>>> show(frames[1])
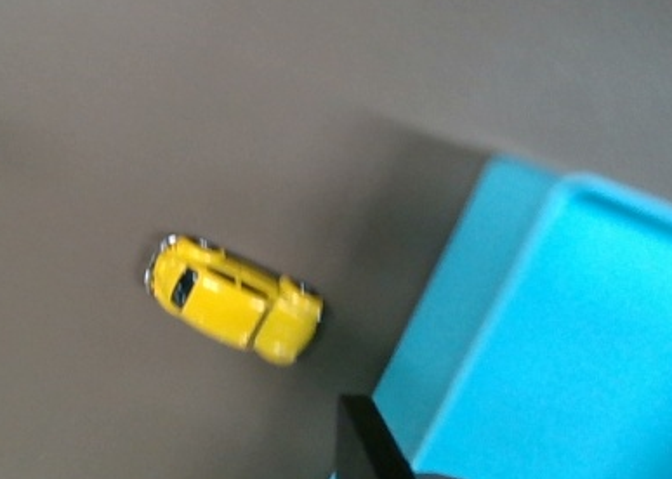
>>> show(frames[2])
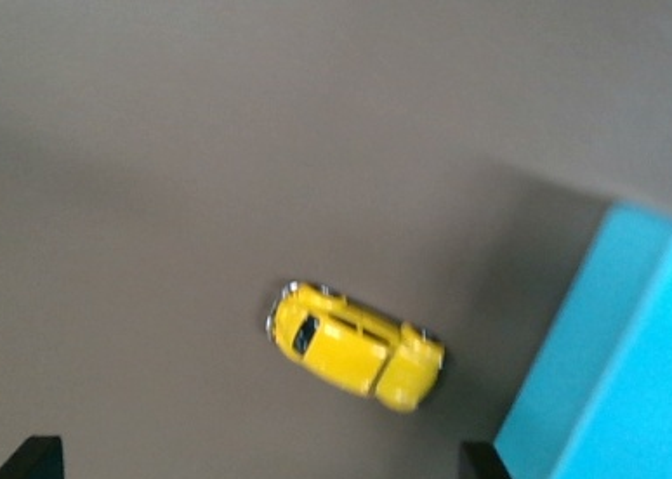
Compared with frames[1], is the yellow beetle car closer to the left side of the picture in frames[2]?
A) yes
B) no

B

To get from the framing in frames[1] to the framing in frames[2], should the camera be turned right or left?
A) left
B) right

A

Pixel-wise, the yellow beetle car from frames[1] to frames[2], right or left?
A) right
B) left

A

